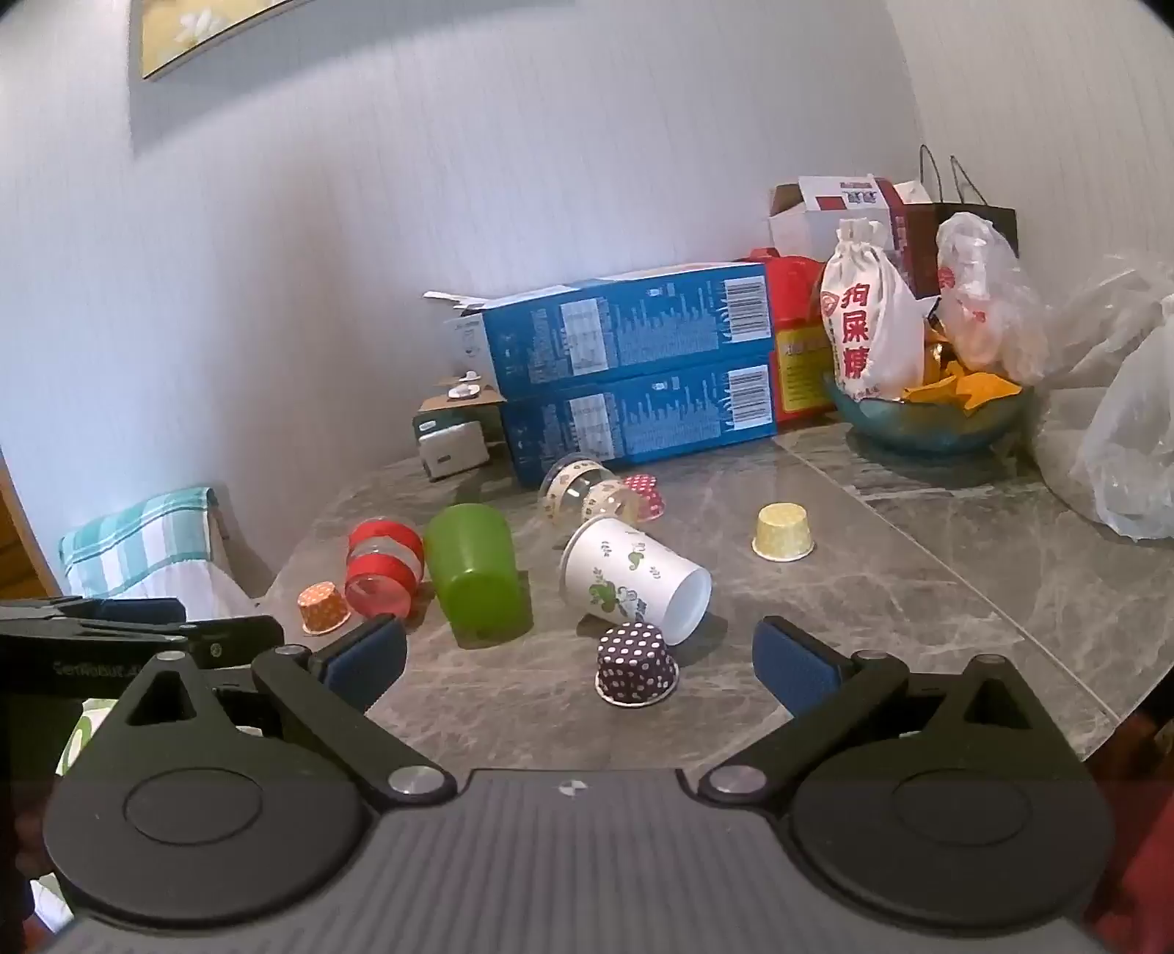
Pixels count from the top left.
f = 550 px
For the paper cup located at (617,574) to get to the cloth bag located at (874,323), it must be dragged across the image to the right.
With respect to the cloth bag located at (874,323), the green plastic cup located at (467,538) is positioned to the left in the frame.
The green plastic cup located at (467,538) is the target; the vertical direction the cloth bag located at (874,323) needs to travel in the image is down.
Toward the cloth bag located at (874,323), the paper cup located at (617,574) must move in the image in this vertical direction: up.
